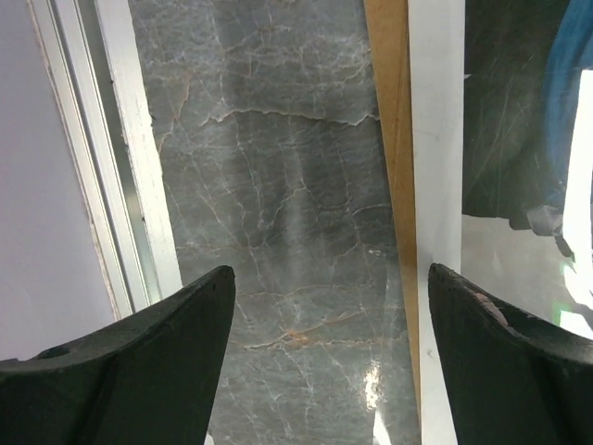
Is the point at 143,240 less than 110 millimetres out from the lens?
No.
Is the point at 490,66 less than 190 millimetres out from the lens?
Yes.
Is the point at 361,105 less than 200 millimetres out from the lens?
Yes.
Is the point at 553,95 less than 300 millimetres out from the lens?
Yes.
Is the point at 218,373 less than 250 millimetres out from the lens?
Yes.
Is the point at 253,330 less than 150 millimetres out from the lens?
No.
